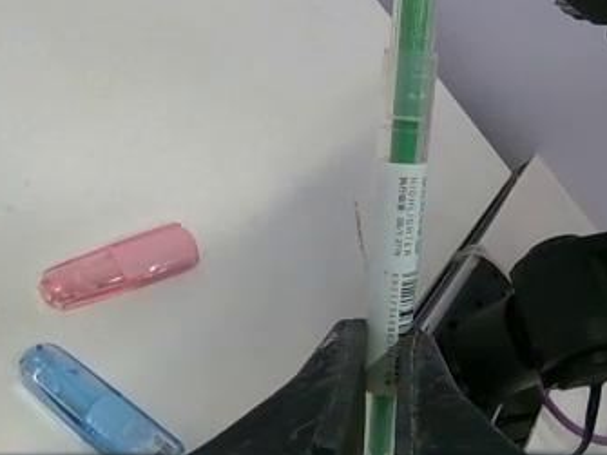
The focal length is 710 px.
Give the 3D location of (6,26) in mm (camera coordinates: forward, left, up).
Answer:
(416, 158, 108)

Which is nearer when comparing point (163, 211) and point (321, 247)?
point (163, 211)

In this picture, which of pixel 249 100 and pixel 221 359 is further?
pixel 249 100

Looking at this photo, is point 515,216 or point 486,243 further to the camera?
point 515,216

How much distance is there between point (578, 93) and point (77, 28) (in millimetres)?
440

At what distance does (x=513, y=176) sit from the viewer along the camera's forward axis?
2.264 feet

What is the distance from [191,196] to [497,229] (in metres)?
0.29

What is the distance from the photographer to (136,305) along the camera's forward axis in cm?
37.8

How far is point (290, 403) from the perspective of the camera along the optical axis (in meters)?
0.10

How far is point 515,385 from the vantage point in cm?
45.0

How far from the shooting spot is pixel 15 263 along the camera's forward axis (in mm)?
354

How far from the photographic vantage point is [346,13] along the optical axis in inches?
24.56

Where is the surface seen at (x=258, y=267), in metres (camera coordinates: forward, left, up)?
(0.435, 0.026, -0.024)

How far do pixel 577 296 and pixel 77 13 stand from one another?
33.7 centimetres

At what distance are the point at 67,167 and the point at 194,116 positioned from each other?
3.79 inches

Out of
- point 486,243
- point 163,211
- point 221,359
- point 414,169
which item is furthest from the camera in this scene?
point 486,243

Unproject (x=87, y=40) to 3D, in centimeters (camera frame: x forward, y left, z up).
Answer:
(44.4, 12.4, 10.8)

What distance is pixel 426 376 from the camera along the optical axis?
0.11 metres

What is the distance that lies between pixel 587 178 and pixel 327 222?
334mm

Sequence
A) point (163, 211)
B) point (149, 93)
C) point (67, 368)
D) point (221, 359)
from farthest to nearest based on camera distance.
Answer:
point (149, 93)
point (163, 211)
point (221, 359)
point (67, 368)

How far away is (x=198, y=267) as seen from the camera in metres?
0.41

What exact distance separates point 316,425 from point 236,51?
0.45m

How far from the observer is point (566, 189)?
70.1cm
